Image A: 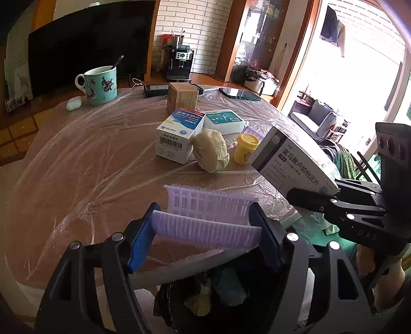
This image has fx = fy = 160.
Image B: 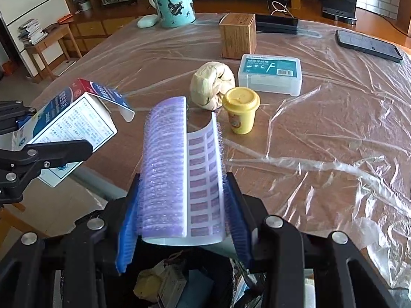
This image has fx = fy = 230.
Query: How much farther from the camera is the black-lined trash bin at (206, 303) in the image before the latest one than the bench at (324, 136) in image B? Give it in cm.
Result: 7.0 centimeters
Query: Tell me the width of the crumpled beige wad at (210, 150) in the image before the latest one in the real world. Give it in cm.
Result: 4.5 centimeters
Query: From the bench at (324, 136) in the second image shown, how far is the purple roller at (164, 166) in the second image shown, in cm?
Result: 19.1 centimeters
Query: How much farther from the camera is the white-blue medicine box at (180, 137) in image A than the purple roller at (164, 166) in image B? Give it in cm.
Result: 9.0 centimeters
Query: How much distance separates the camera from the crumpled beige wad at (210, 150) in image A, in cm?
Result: 18.7 centimeters
